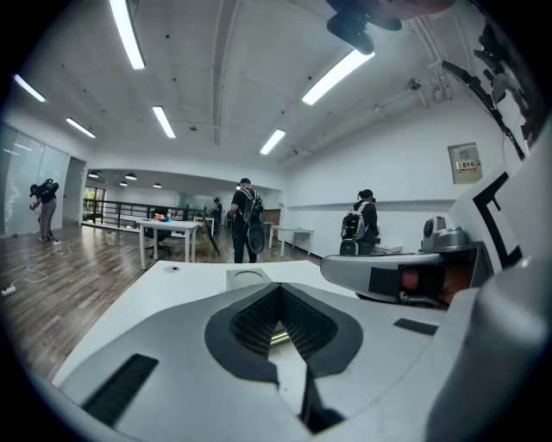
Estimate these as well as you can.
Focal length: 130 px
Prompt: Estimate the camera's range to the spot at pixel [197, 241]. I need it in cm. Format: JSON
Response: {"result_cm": 347.5}

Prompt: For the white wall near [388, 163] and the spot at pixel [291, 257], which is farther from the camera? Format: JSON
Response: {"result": "spot at pixel [291, 257]"}

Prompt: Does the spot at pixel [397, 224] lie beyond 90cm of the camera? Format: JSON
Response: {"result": true}

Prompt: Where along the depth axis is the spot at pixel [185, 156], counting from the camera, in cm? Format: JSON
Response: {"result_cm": 342.6}

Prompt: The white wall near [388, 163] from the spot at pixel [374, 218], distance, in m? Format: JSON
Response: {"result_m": 1.154}

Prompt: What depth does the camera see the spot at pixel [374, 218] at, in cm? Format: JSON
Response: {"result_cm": 149.9}

